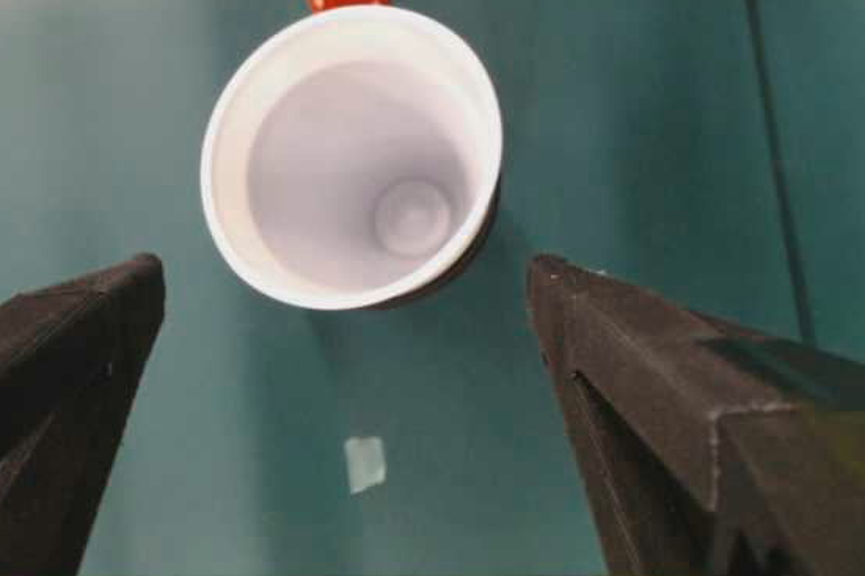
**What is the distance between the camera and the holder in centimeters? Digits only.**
24.7

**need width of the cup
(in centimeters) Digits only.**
7.6

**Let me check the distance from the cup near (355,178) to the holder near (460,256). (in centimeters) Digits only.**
6.6

